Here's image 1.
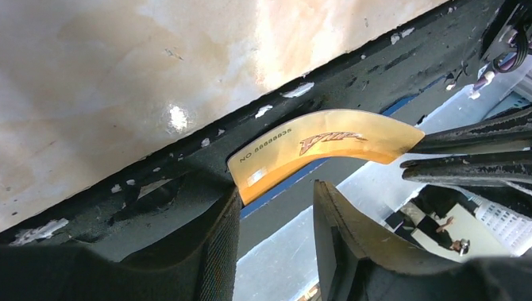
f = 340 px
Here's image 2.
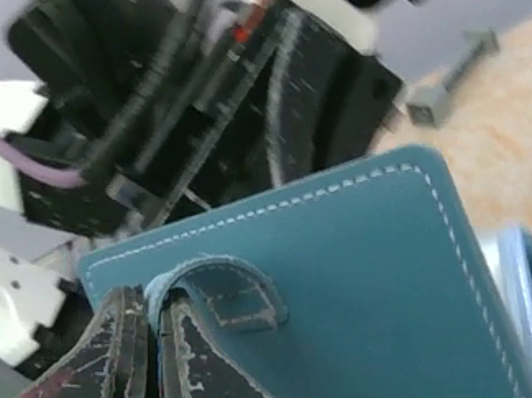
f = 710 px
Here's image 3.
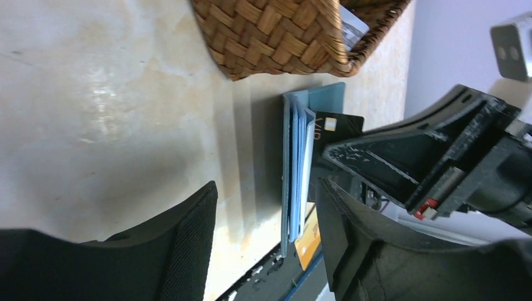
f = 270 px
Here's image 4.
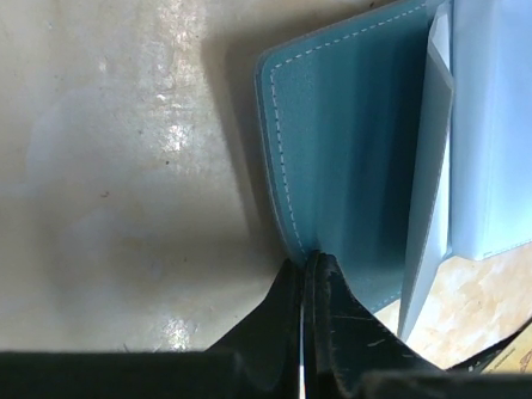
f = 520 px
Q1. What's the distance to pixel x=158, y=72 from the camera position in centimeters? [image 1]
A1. 8 centimetres.

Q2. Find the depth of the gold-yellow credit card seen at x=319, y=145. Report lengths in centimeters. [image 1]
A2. 16 centimetres.

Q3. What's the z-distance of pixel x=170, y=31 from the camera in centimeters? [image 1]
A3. 8 centimetres.

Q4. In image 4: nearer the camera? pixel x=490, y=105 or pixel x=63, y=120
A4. Pixel x=63, y=120.

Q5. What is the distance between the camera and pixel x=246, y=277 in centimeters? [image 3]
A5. 22 centimetres.

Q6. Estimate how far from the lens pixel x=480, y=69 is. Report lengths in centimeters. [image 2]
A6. 80 centimetres.

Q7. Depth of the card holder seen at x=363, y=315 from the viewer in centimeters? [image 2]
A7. 14 centimetres.

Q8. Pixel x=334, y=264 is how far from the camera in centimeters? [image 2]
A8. 14 centimetres.

